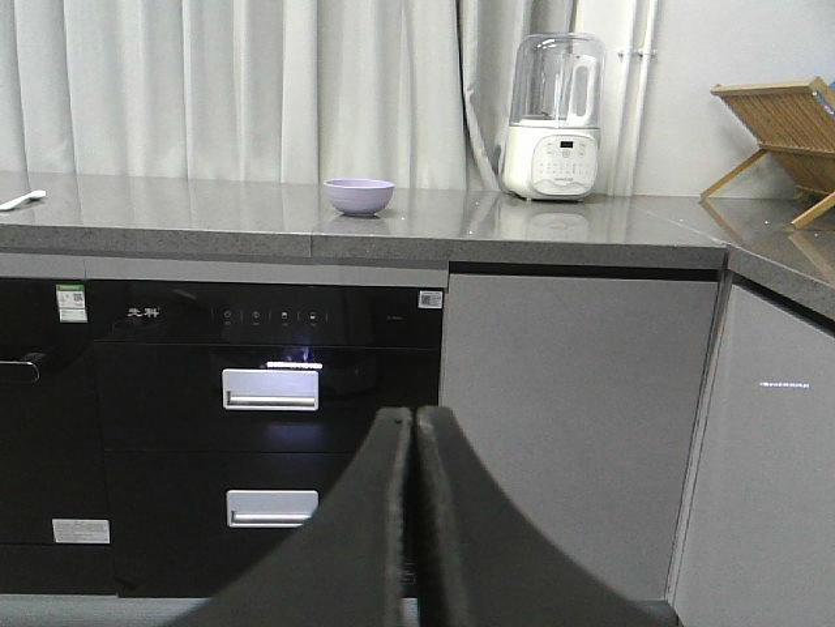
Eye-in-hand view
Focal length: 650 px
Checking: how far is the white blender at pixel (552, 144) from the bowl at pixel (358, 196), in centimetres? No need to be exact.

51 cm.

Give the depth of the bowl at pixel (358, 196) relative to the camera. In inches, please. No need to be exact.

46 in.

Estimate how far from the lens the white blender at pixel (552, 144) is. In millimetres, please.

1439 mm.

